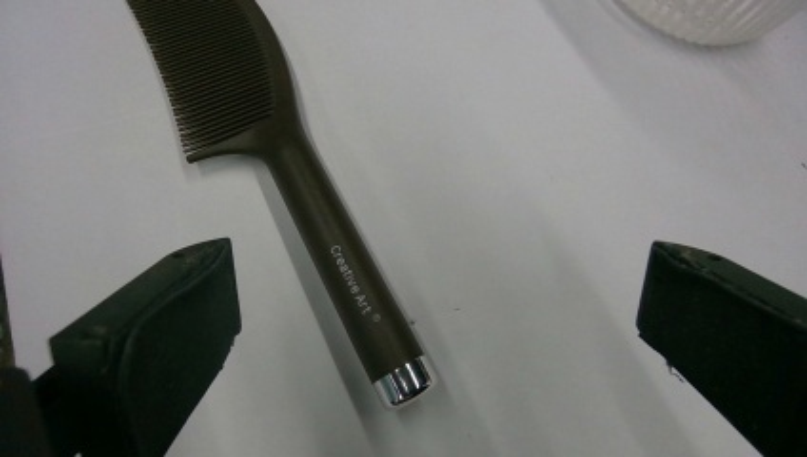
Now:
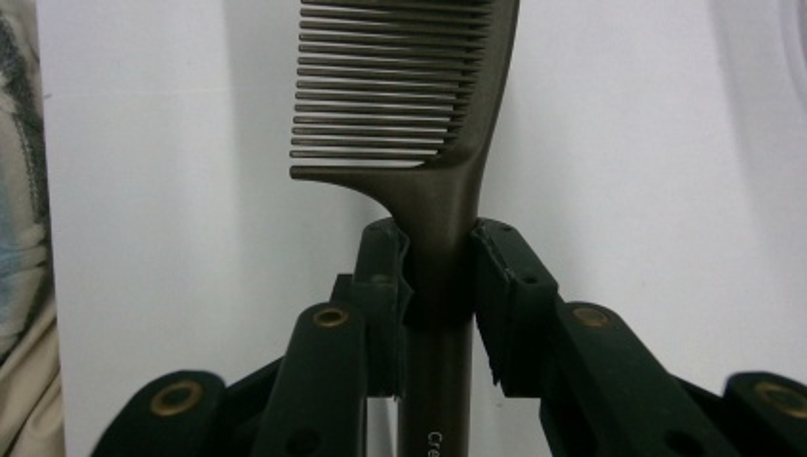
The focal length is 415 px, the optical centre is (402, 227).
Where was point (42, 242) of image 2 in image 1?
out of view
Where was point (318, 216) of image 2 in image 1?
[247, 187]
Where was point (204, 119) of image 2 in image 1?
[133, 136]
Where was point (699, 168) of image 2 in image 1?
[561, 85]
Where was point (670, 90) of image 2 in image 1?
[517, 38]
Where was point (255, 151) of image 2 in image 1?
[182, 150]
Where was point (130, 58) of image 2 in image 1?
[62, 105]
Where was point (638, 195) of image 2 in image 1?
[519, 114]
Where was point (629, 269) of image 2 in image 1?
[532, 170]
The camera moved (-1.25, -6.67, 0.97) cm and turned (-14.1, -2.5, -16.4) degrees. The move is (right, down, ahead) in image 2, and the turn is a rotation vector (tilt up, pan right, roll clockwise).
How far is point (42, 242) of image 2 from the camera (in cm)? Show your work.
In image 1: out of view, so can't triangulate
Estimated depth: about 18.6 cm
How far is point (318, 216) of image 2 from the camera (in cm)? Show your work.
In image 1: (247, 187)
Lens distortion: small
With the camera's turn undone = (247, 187) rotated by (14.1, 2.5, 16.4) degrees = (291, 39)
Parallax in y = 39 - 216 = -177 px
Pixels from centre = 39 - 227 = -188 px
Depth = (focal length * move down - pixels from centre * move ahead) / parallax = (415 * (-6.67) - (-188) * 0.97) / (-177) = (-2768.05 - (-182.36)) / (-177) = -2585.69 / (-177) = 14.6 cm
